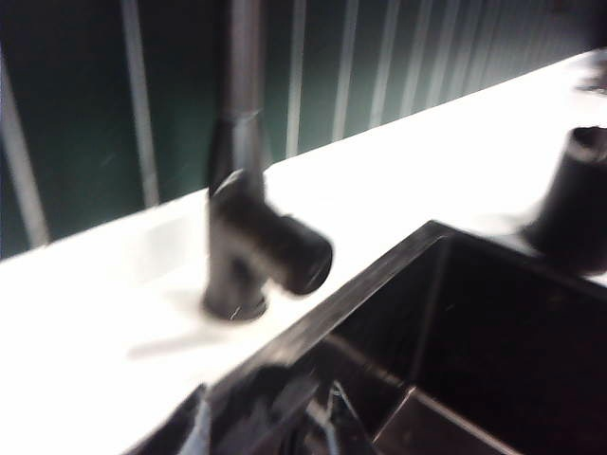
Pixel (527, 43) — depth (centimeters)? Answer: That's 90.8 centimeters.
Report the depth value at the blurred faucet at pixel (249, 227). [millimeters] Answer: Estimated at 257 millimeters.
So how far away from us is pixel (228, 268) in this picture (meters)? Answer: About 0.285 meters.
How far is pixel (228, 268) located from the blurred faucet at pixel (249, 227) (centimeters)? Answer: 4.3 centimeters
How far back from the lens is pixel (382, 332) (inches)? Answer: It's roughly 15.1 inches from the lens.
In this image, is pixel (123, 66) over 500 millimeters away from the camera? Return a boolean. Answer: false
